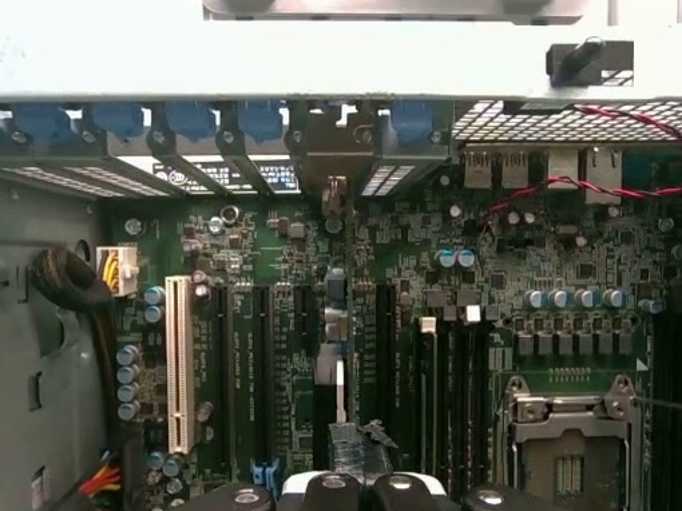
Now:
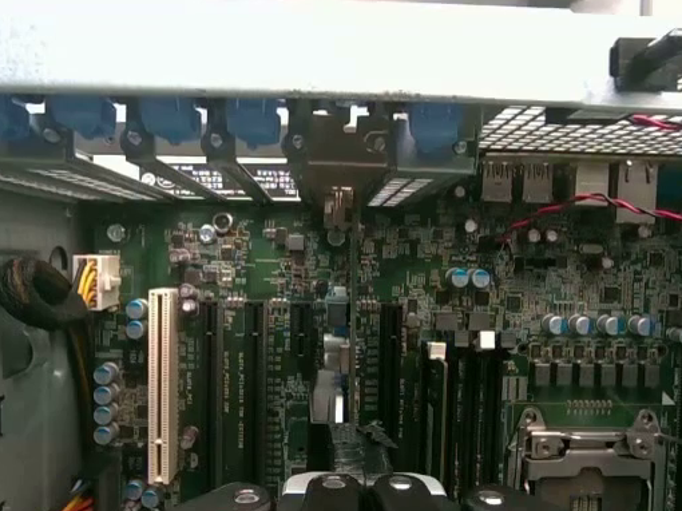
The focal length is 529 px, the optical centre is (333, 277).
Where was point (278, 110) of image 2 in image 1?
[280, 110]
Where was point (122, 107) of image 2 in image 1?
[148, 111]
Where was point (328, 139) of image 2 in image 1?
[322, 132]
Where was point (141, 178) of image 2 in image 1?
[156, 176]
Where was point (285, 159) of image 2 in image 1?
[286, 154]
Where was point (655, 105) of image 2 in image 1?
[584, 96]
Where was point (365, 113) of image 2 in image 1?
[354, 110]
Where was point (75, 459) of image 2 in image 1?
[101, 433]
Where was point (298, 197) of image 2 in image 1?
[298, 189]
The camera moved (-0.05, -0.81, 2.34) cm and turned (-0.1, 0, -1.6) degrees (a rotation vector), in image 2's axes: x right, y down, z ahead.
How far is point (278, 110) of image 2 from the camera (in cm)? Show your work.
Match in image 1: (280, 110)
Lens distortion: small
With the camera's turn undone = (280, 110) rotated by (0.1, 0, 1.6) degrees = (285, 108)
Parallax in x = 285 - 278 = 7 px, too small to triangulate
Depth ≈ 12.7 cm
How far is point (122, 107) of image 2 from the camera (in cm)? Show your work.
Match in image 1: (148, 111)
Lens distortion: small
With the camera's turn undone = (148, 111) rotated by (0.1, 0, 1.6) degrees = (153, 105)
Parallax in x = 153 - 122 = 31 px
Pixels from centre = 153 - 333 = -180 px
Depth = (focal length · move right - pixels from centre · move ahead) / parallax = (529 · (-0.05) - (-180) · 2.34) / 31 = (-26.45 - (-421.2)) / 31 = 394.75 / 31 = 12.7 cm
